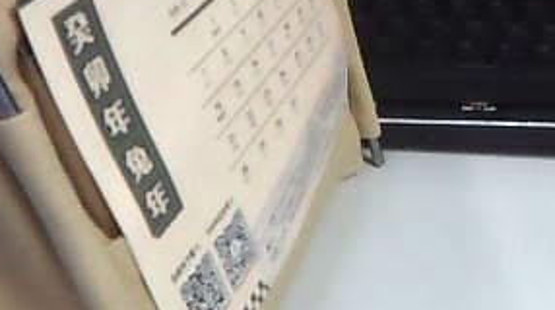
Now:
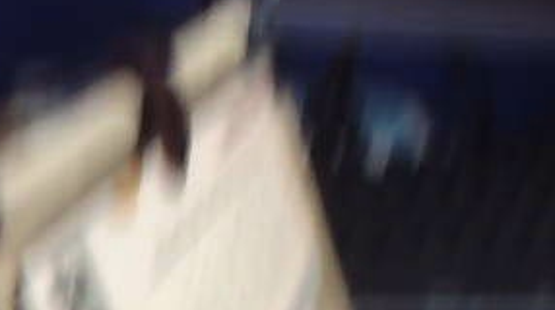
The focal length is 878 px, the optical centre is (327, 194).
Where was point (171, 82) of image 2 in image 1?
out of view
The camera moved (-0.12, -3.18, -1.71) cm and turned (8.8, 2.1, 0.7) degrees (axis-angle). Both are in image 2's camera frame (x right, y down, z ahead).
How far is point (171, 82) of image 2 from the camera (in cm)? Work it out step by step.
In image 1: out of view, so can't triangulate
Estimated depth ~ 27.6 cm
